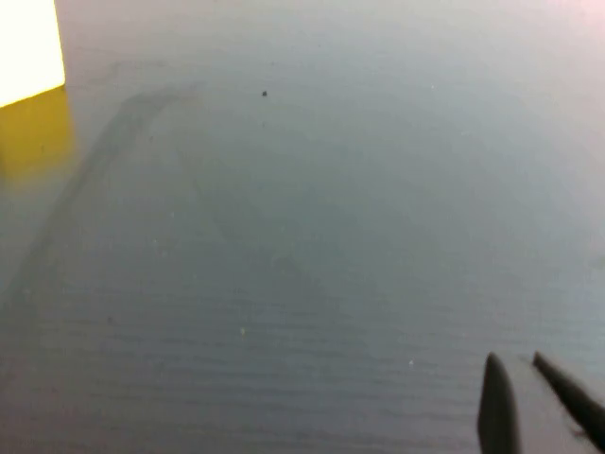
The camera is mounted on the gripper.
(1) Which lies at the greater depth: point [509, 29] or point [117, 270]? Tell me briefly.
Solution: I think point [509, 29].
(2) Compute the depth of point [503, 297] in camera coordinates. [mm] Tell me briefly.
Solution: The camera is 160 mm from point [503, 297].
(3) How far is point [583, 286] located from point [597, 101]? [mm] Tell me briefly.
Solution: About 135 mm apart.
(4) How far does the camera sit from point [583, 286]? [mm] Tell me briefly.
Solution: I'd say 169 mm.
